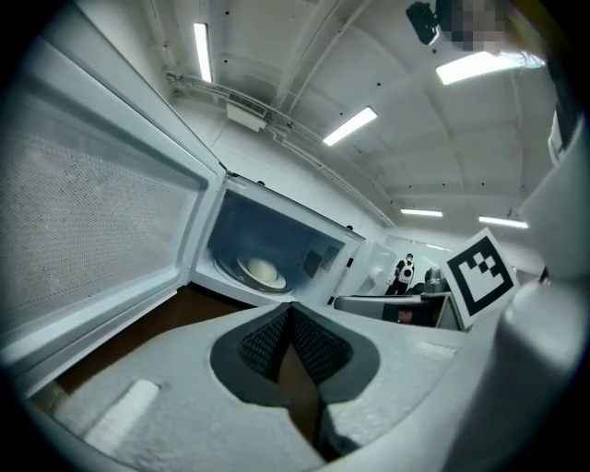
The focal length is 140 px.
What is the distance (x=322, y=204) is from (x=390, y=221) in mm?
2660

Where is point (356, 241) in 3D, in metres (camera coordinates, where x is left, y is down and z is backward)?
(-0.150, 0.015, -0.315)

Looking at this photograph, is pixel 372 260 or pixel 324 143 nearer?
pixel 372 260

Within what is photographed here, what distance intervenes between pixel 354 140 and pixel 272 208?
3858 mm

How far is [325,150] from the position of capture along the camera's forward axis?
3287 millimetres

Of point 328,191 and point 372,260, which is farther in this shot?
point 328,191

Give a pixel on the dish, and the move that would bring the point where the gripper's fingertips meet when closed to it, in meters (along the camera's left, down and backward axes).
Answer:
(260, 271), offset (0.088, 0.036, -0.218)

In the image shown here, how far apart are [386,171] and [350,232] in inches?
174.85

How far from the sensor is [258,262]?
0.34m

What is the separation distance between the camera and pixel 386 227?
4.71 metres

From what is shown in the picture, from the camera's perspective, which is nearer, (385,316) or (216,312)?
(385,316)

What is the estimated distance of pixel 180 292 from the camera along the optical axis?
0.731 ft

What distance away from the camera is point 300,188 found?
353.2cm

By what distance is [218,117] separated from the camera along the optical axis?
2.62 metres

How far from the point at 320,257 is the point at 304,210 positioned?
0.18 metres

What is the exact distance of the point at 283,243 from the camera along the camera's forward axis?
55.7 centimetres

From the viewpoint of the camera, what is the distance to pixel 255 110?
2339 mm

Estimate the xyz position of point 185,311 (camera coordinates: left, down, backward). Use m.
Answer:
(0.190, 0.135, -0.192)
